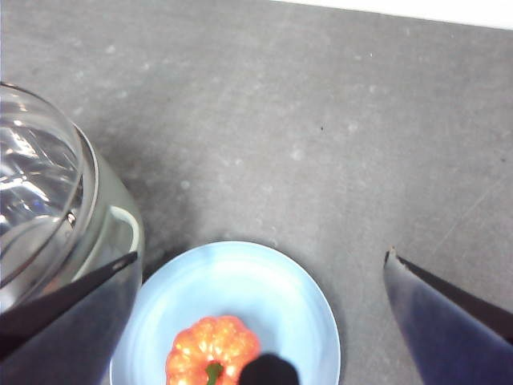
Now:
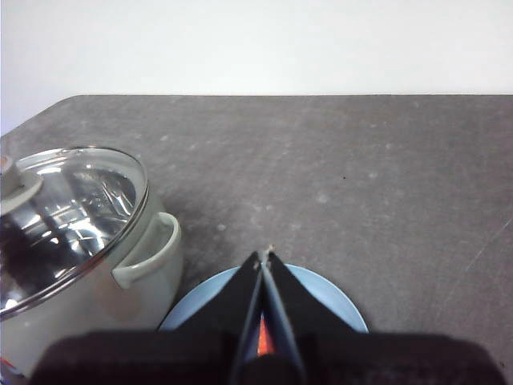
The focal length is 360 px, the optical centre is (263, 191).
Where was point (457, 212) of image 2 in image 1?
[433, 182]
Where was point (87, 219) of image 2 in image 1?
[23, 177]
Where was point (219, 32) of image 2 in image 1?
out of view
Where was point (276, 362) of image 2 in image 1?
on the gripper
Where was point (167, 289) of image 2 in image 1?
hidden
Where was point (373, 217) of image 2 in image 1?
[349, 183]
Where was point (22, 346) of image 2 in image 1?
out of view
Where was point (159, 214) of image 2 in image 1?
[113, 209]
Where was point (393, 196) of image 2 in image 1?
[372, 158]
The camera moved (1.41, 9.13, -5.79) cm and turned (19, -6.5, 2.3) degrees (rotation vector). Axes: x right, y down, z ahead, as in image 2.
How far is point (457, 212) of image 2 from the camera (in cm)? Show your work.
Same point in image 1: (433, 182)
Lens distortion: small
Corrected for the turn = (433, 182) rotated by (-19, 6.5, -2.3) degrees = (498, 300)
Shift in y = 300 - 212 = 88 px
Pixels from centre = 300 - 191 = 109 px
Depth = (focal length · move down - pixels from centre · move ahead) / shift = (360 · 9.13 - 109 · (-5.79)) / 88 = (3286.8 - (-631.11)) / 88 = 3917.91 / 88 = 44.5 cm
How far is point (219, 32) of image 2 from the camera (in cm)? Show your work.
Same point in image 1: out of view, so can't triangulate
Estimated depth ≈ 76.1 cm
